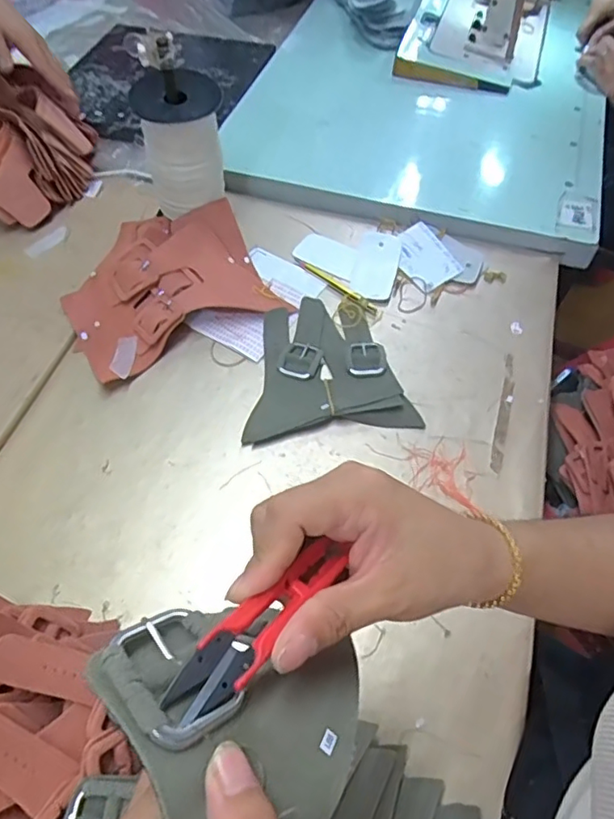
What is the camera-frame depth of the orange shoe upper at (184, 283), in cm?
66.0
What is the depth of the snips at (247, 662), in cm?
22.0
